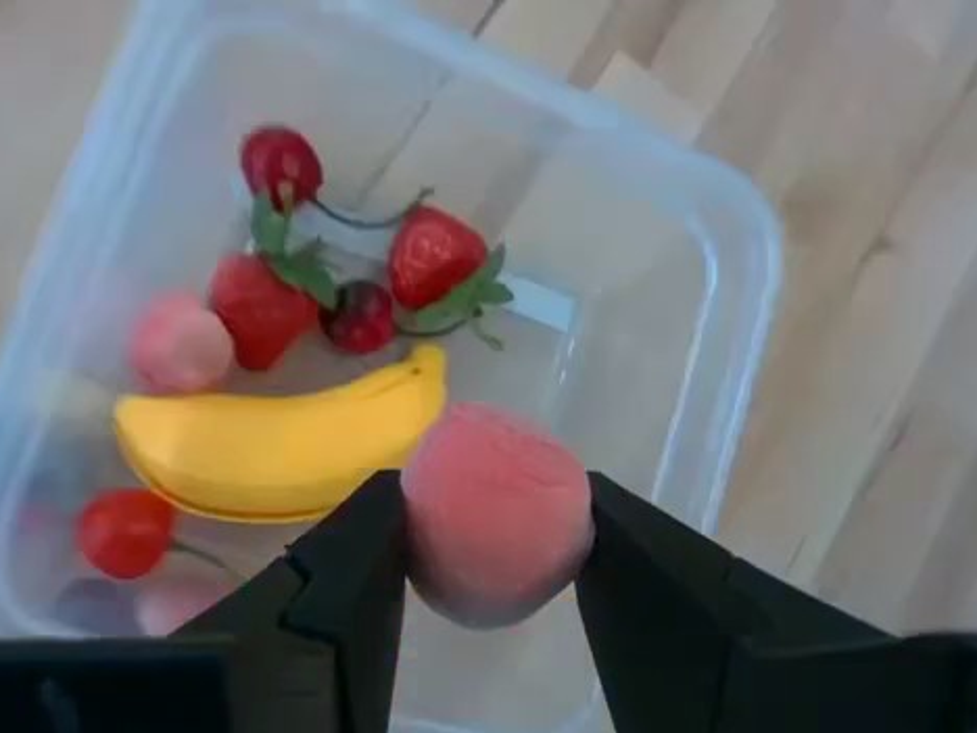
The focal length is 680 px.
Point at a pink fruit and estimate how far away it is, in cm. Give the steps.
Pixel: (495, 512)
Edge pixels: (443, 613), (534, 430)
Apparent span = √((534 − 443)² + (613 − 430)²) = 204 px
True span ≈ 2.9 cm
Depth = focal length × true span / apparent span = 680 × 2.9 / 204 = 9.7 cm
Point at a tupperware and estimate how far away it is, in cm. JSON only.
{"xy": [731, 295], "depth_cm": 24.0}
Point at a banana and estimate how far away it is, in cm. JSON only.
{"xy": [274, 443], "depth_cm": 16.3}
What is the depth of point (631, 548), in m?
0.079
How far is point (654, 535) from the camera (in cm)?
8.0
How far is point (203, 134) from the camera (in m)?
0.196
